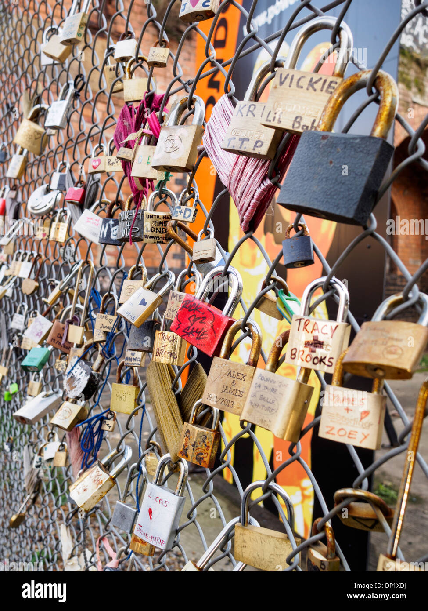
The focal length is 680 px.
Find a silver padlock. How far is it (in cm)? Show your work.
Position in the image: (162, 507)
Edges: (151, 544), (179, 459)
Size in the image = sqrt((179 - 151)**2 + (544 - 459)**2) = 89 px
Actual size ~ 7.1 cm
Depth = focal length * actual size / size in the image = 680 * 7.1 / 89 = 54.2 cm
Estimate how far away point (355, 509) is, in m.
0.396
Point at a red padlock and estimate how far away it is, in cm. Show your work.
Position in the image: (207, 315)
Edges: (192, 344), (232, 267)
Size in the image = sqrt((232 - 192)**2 + (344 - 267)**2) = 87 px
Actual size ~ 6.2 cm
Depth = focal length * actual size / size in the image = 680 * 6.2 / 87 = 48.5 cm
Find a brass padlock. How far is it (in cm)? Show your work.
Position in the image: (306, 86)
Edges: (280, 129), (341, 21)
Size in the image = sqrt((341 - 280)**2 + (129 - 21)**2) = 124 px
Actual size ~ 7.2 cm
Depth = focal length * actual size / size in the image = 680 * 7.2 / 124 = 39.5 cm
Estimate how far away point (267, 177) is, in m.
0.442
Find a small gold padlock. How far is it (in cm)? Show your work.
Position in the image: (124, 392)
Edges: (122, 413), (124, 360)
Size in the image = sqrt((124 - 122)**2 + (413 - 360)**2) = 53 px
Actual size ~ 5.2 cm
Depth = focal length * actual size / size in the image = 680 * 5.2 / 53 = 66.7 cm
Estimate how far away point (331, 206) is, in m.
0.356
